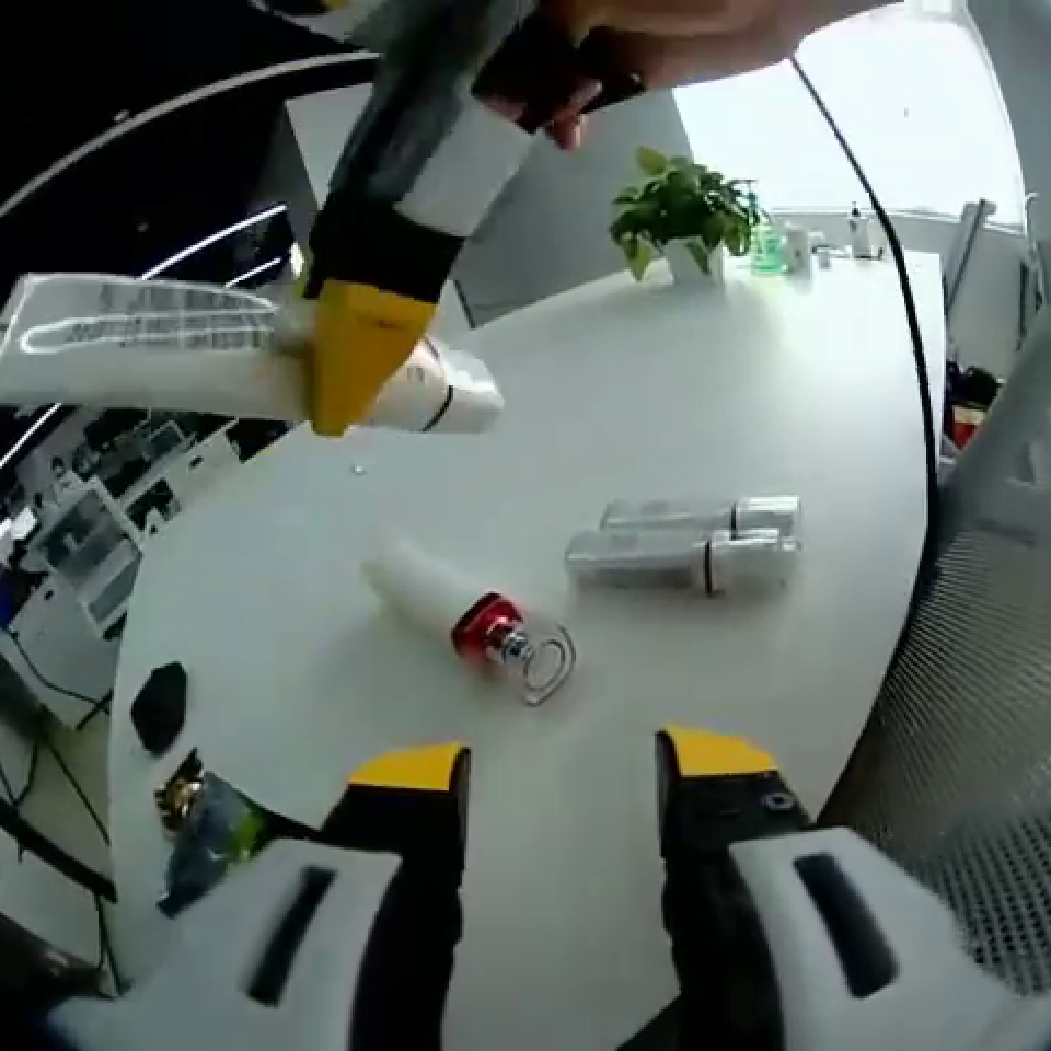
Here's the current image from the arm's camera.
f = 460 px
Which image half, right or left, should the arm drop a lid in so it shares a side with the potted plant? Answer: right
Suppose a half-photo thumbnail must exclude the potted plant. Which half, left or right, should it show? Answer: left
